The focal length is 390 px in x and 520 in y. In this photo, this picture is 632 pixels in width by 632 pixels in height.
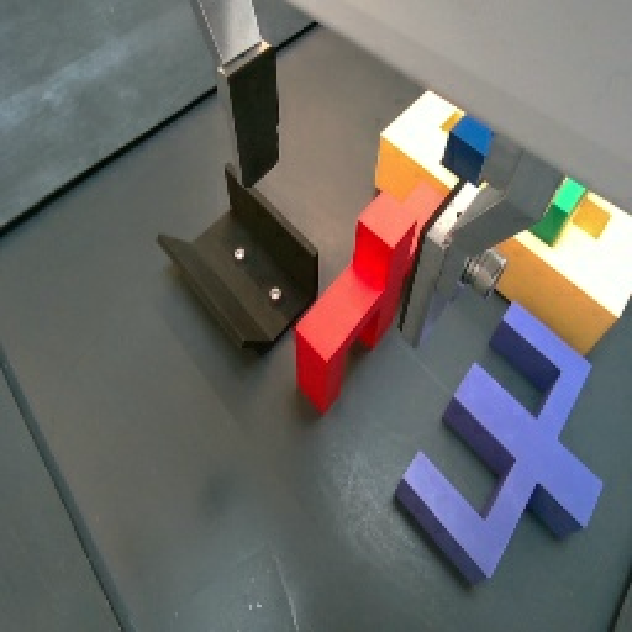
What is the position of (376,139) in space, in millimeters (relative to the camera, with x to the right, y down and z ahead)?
(80, -158, 459)

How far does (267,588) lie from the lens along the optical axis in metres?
0.26

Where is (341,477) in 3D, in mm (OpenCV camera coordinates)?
(25, 92, 289)

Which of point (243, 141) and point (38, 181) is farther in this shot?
point (38, 181)

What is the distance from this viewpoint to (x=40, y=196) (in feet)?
1.31

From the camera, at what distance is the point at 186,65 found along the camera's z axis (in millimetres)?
470

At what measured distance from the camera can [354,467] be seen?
0.959 feet

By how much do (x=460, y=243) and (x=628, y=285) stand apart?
0.28 metres

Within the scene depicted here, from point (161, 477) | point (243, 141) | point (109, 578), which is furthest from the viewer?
point (161, 477)

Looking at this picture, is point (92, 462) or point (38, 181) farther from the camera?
point (38, 181)

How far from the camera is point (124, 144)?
438mm

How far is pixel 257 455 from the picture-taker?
0.972ft

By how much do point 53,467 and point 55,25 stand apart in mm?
346

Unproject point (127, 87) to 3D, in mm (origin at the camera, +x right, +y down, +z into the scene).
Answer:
(-208, -196, 437)

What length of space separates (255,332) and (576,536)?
0.868ft

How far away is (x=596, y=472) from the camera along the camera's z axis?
291mm

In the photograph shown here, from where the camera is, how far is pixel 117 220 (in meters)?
0.40

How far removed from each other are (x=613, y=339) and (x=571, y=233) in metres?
0.09

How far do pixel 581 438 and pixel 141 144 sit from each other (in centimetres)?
49.4

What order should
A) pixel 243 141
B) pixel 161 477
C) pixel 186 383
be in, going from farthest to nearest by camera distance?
pixel 186 383 > pixel 161 477 > pixel 243 141

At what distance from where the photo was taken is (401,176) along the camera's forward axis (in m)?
0.38

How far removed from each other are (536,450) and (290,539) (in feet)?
0.59

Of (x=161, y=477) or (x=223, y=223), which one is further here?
(x=223, y=223)
